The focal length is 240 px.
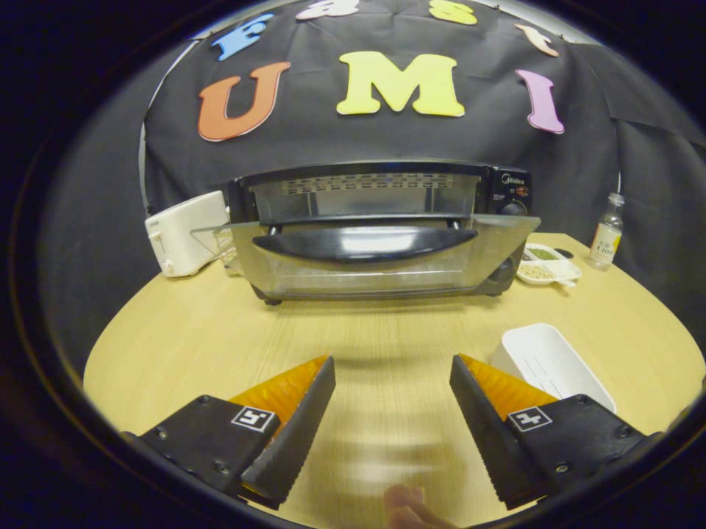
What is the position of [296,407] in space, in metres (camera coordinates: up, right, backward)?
(-0.074, -0.030, -0.087)

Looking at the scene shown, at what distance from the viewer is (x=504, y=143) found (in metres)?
0.50

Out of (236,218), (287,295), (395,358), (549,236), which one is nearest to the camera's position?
(395,358)

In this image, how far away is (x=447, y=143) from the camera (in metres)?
0.53

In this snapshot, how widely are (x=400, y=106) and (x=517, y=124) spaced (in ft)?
1.19

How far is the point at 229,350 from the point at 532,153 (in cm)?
89.5

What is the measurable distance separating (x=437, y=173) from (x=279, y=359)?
0.914 ft

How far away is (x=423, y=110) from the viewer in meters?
0.49

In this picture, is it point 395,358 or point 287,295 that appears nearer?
point 395,358

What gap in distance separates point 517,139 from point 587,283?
0.52 m

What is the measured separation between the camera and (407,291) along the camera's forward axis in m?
0.29

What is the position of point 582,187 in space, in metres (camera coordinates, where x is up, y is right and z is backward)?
(0.339, 0.807, -0.497)

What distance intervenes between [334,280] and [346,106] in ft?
1.83

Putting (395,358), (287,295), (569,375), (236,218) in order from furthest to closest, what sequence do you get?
(287,295)
(236,218)
(395,358)
(569,375)

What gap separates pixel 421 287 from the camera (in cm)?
28.0

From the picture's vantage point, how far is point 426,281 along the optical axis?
0.902 feet

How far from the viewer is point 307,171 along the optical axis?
0.23 m

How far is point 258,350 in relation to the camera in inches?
9.52

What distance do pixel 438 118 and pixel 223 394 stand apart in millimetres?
771

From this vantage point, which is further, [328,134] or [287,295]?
[328,134]

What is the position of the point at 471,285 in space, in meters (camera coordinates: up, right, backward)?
(-0.030, 0.147, -0.270)

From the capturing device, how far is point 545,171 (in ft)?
1.67
